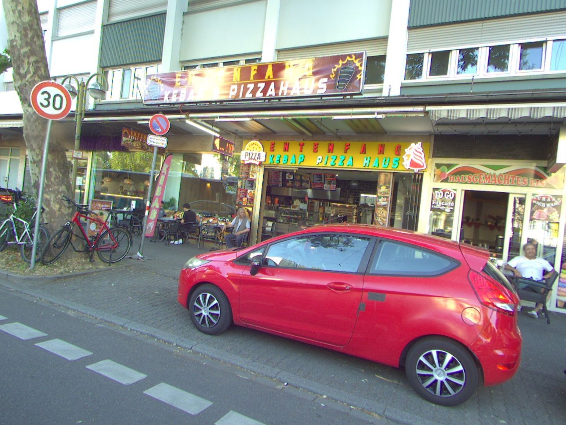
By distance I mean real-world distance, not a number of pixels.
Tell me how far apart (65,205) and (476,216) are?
1230 centimetres

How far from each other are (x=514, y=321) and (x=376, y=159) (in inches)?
253

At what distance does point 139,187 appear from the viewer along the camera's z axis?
21.3m

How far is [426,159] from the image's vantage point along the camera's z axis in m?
9.13

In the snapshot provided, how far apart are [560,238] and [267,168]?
6.74m

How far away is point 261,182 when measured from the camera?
11001mm

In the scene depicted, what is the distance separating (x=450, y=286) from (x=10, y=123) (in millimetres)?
14838

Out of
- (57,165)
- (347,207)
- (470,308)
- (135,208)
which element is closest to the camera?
(470,308)

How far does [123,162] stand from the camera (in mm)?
19332

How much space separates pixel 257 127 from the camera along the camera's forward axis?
1041 cm

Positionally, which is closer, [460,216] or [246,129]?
[460,216]

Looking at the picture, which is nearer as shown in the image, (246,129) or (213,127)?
(213,127)

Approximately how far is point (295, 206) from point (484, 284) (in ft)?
36.3

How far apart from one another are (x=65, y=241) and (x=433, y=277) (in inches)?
228

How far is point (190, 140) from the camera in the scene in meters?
12.2

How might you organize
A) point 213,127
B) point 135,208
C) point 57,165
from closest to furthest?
point 57,165, point 213,127, point 135,208

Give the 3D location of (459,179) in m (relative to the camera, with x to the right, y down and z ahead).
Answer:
(3.85, -0.69, 8.88)

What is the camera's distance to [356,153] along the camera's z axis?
981 centimetres

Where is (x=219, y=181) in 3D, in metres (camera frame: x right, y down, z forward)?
(-1.99, -0.93, 11.95)

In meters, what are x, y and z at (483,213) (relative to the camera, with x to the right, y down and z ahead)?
(6.64, 0.02, 13.52)

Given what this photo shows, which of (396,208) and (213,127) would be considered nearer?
(213,127)

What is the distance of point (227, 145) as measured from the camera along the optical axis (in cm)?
1054

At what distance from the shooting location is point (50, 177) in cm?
636
